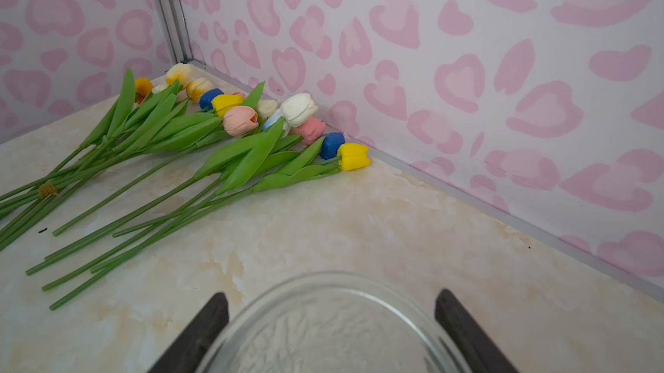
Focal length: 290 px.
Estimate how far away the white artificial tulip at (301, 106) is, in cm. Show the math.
True span ≈ 4.2 cm
Edges: (284, 117), (313, 100)
Span in pixels = sqrt((313 - 284)^2 + (117 - 100)^2) = 34 px
Distance from the camera = focal length * true span / span in pixels = 290 * 4.2 / 34 = 35.8 cm
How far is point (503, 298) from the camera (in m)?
0.283
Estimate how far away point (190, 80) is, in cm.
46.6
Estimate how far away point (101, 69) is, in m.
0.532
